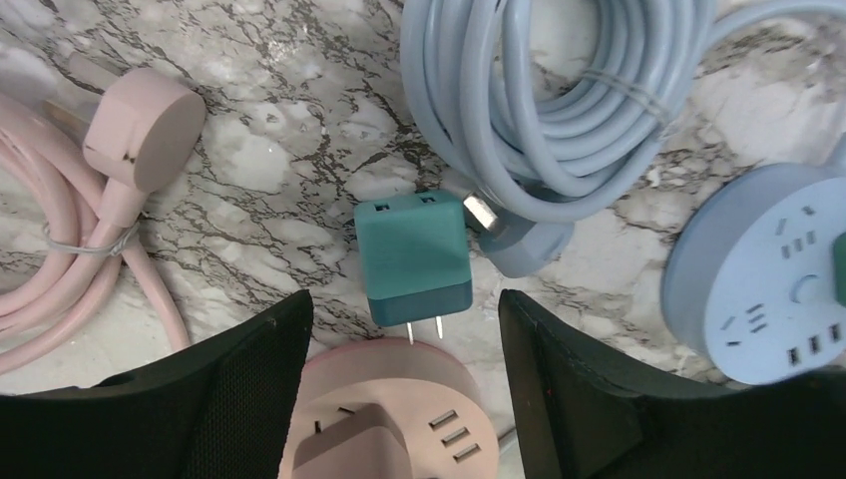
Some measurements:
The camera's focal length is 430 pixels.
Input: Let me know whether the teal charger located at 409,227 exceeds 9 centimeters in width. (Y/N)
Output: N
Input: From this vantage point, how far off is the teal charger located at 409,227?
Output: 15.6 centimeters
